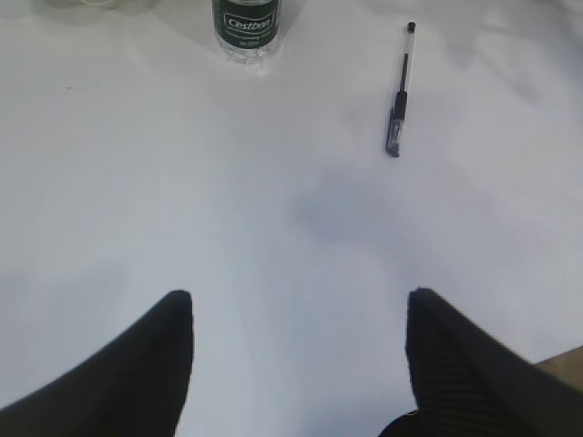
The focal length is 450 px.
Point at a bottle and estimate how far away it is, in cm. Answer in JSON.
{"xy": [246, 23], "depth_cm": 37.2}
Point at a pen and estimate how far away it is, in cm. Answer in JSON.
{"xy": [397, 111], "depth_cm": 41.7}
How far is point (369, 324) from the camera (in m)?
0.360
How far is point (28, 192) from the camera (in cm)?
36.9
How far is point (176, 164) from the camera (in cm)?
38.8
